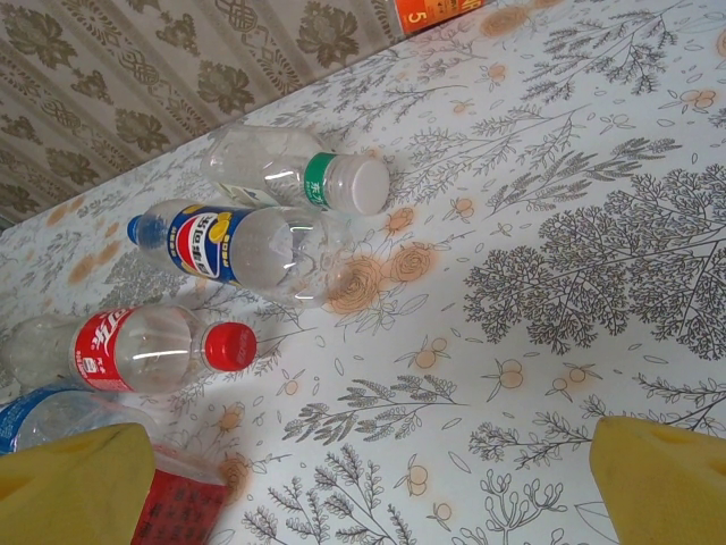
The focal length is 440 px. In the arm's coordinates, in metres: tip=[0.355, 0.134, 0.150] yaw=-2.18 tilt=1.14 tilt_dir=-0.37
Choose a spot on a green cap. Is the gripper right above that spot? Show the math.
Green cap: pixel (296, 170)
Going straight down, the gripper lands at: (514, 520)
Error right in the picture ≈ -0.094 m
Error up in the picture ≈ 0.219 m
Picture right, in the arm's axes = (cos(yaw), sin(yaw)) = (cos(-2.18), sin(-2.18)) = (-0.572, -0.820)
Picture up, in the arm's axes = (-sin(yaw), cos(yaw)) = (0.820, -0.572)
Move = error right * picture right + error up * picture up = -0.094 * (-0.572, -0.820) + 0.219 * (0.820, -0.572) = (0.233, -0.048) m
Goal = tip + move = (0.355, 0.134) + (0.233, -0.048) = (0.588, 0.086) m
Length of the move = sqrt(0.233^2 + (-0.048)^2) = 0.238 m
Lined up (within 0.02 m)? 0.238 >= 0.02, so no
